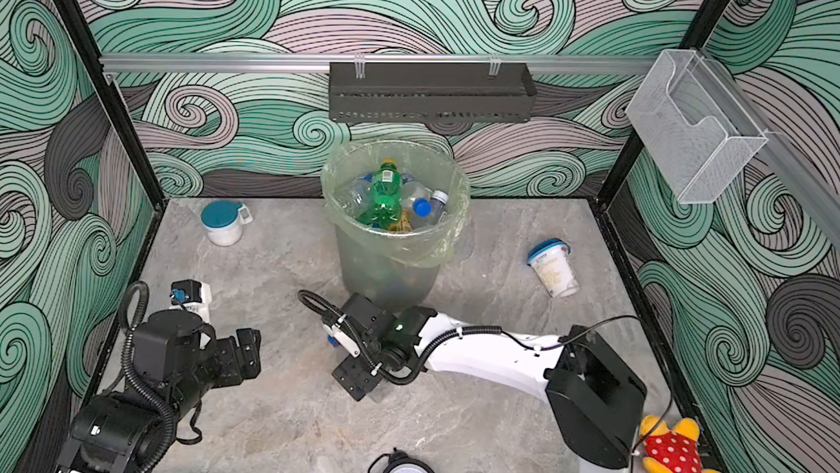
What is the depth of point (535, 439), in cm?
84.8
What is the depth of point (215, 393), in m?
0.907
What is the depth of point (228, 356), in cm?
60.6
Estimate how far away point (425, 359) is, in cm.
58.6
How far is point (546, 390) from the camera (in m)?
0.469
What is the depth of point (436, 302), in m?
1.036
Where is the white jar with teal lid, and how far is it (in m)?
(223, 220), 1.084 m
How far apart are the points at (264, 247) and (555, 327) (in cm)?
68.3
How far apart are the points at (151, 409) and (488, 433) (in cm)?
61.5
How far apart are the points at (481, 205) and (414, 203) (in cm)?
40.7
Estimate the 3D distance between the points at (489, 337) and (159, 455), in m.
0.369
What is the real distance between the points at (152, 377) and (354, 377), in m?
0.361
